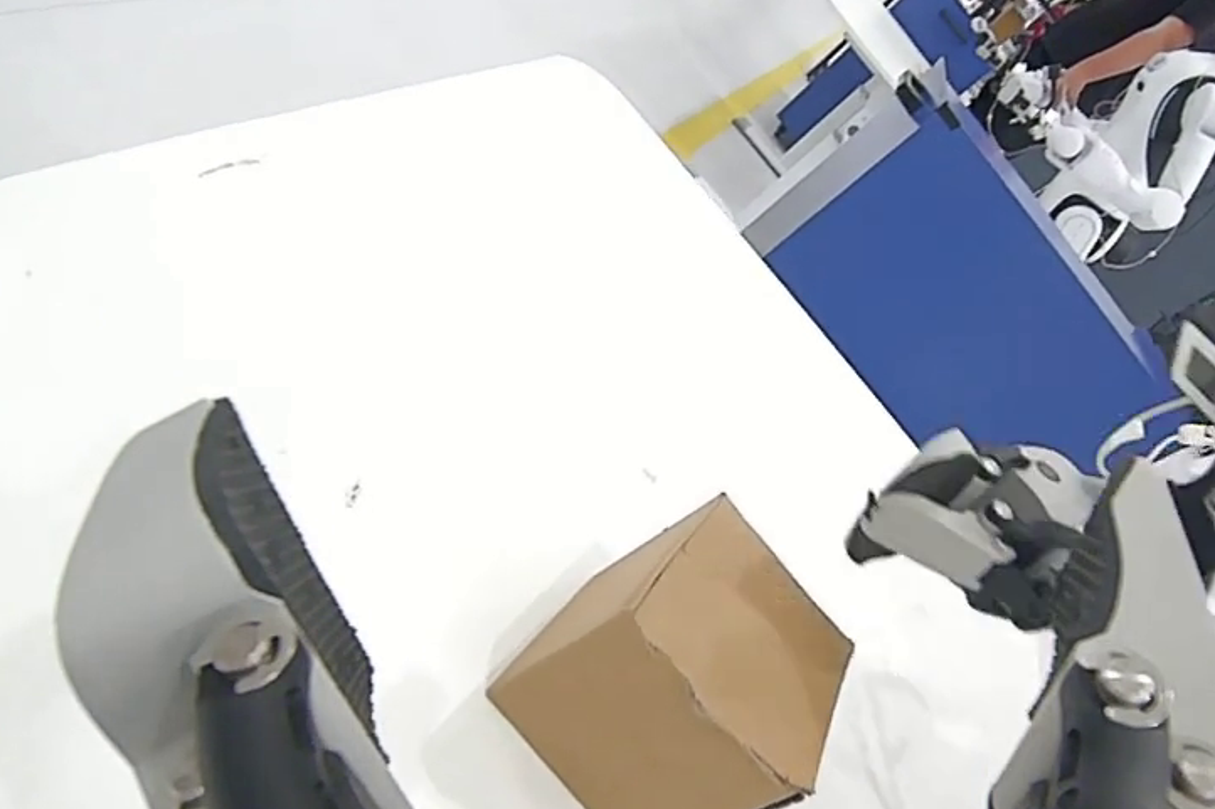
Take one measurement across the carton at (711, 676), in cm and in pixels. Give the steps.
Real span ~ 11.0 cm
Edges: (572, 794), (807, 595)
Span in pixels = sqrt((807 - 572)**2 + (794 - 595)**2) = 308 px
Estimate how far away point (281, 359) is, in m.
0.290
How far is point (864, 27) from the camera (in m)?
2.054
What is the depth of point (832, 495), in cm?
54.0
